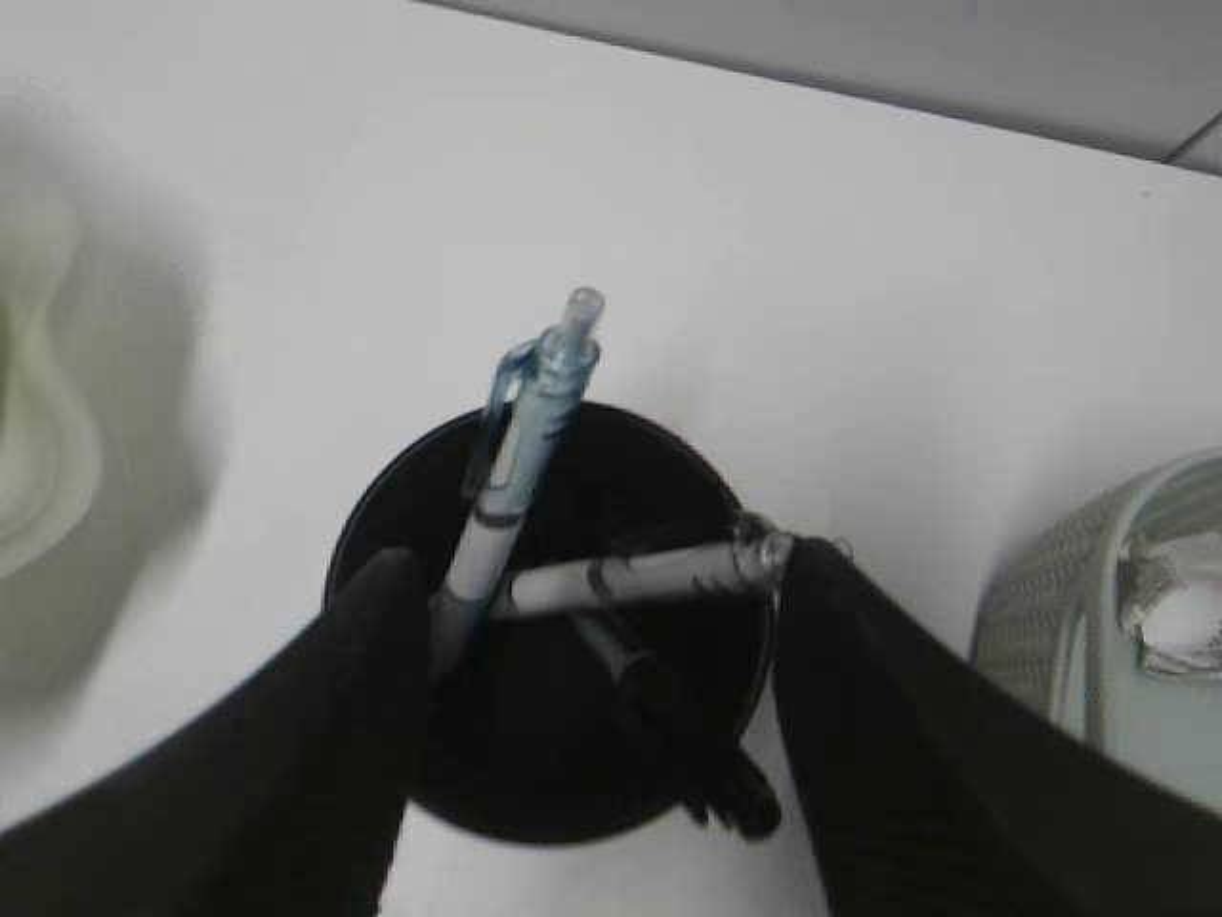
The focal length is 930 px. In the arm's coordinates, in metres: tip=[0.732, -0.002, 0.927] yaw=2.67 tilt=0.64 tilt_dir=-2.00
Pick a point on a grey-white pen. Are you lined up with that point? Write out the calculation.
Grey-white pen: pixel (640, 575)
Where the gripper would land, going straight down: (612, 620)
Gap right in the image ≈ 0.006 m
Gap up in the image ≈ 0.009 m
Image right, in the arm's axes = (cos(yaw), sin(yaw)) = (cos(2.67), sin(2.67)) = (-0.891, 0.454)
Image up, in the arm's axes = (-sin(yaw), cos(yaw)) = (-0.454, -0.891)
Move = gap right * image right + gap up * image up = 0.006 * (-0.891, 0.454) + 0.009 * (-0.454, -0.891) = (-0.009, -0.005) m
Goal = tip + move = (0.732, -0.002) + (-0.009, -0.005) = (0.723, -0.007) m
Distance to move = sqrt((-0.009)^2 + (-0.005)^2) = 0.010 m
Lined up (within 0.02 m)? 0.010 < 0.02, so yes
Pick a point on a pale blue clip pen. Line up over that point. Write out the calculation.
Pale blue clip pen: pixel (516, 476)
Where the gripper would land, going straight down: (612, 620)
Gap right in the image ≈ -0.018 m
Gap up in the image ≈ 0.027 m
Image right, in the arm's axes = (cos(yaw), sin(yaw)) = (cos(2.67), sin(2.67)) = (-0.891, 0.454)
Image up, in the arm's axes = (-sin(yaw), cos(yaw)) = (-0.454, -0.891)
Move = gap right * image right + gap up * image up = -0.018 * (-0.891, 0.454) + 0.027 * (-0.454, -0.891) = (0.004, -0.032) m
Goal = tip + move = (0.732, -0.002) + (0.004, -0.032) = (0.736, -0.034) m
Distance to move = sqrt(0.004^2 + (-0.032)^2) = 0.032 m
Lined up already (within 0.02 m)? 0.032 >= 0.02, so no
